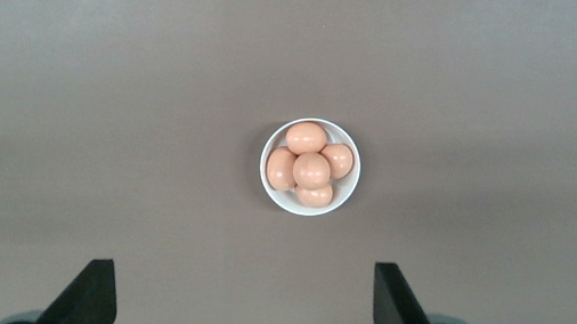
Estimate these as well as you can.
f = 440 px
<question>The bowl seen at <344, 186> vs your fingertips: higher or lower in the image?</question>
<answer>The bowl seen at <344, 186> is higher in the image.</answer>
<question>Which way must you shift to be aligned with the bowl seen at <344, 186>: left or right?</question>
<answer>Pretty sure it's right.</answer>
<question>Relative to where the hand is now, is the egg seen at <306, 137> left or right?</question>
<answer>Right, judging by the image.</answer>
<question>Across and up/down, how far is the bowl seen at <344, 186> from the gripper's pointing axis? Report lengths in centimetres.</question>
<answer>It's 10 centimetres right and 7 centimetres down in the gripper's frame.</answer>
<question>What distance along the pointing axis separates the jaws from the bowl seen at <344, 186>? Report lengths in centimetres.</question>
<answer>36 centimetres or so.</answer>
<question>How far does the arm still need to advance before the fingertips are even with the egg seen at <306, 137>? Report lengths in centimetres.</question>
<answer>About 35 centimetres along the axis.</answer>
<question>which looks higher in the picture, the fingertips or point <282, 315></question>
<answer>The fingertips are higher in the picture.</answer>
